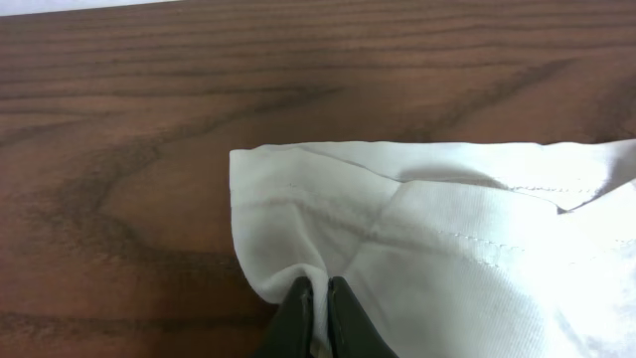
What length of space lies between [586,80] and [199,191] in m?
0.17

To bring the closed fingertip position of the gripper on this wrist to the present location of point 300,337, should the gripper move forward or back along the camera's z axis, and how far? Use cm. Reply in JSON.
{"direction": "back", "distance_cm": 3.3}

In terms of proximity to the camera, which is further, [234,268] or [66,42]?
[66,42]

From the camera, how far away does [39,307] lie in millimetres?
96

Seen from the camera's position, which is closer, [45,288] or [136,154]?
[45,288]

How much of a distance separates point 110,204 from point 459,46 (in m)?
0.16

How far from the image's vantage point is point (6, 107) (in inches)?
4.99

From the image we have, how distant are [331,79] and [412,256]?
0.08 meters

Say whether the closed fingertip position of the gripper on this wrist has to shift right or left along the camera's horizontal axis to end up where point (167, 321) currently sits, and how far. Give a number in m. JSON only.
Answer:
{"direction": "left", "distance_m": 0.045}

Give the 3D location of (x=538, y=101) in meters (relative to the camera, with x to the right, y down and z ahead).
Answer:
(0.093, -0.033, 0.137)

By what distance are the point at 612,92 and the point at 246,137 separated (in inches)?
6.25

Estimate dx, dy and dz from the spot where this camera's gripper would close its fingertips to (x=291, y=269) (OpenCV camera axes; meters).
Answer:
(-0.008, -0.007, 0.001)

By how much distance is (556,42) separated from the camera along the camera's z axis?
153mm

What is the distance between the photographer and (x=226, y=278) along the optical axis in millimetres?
102

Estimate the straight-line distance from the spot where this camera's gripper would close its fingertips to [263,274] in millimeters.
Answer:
18

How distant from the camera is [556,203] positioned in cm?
10.9

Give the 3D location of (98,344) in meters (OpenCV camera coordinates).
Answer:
(-0.064, 0.048, 0.093)

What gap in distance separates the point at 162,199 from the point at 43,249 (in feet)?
0.13

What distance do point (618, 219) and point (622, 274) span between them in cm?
1.9

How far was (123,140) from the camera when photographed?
0.401 ft

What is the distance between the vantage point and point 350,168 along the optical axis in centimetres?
11.4

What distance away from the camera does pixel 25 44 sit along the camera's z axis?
141 mm

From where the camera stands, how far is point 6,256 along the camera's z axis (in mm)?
103

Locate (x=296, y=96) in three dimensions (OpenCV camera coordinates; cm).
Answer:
(-1.0, -3.4, 13.3)

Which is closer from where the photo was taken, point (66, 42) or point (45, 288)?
point (45, 288)

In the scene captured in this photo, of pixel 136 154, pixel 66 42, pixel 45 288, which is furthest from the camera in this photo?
pixel 66 42

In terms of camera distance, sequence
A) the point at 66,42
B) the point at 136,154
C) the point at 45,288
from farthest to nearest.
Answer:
the point at 66,42 > the point at 136,154 > the point at 45,288
